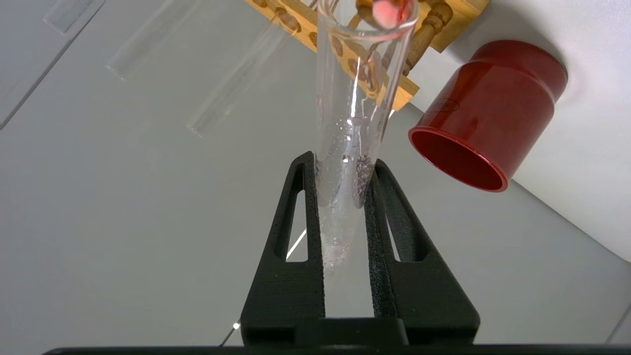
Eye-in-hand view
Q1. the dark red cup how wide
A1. 7.3 cm.

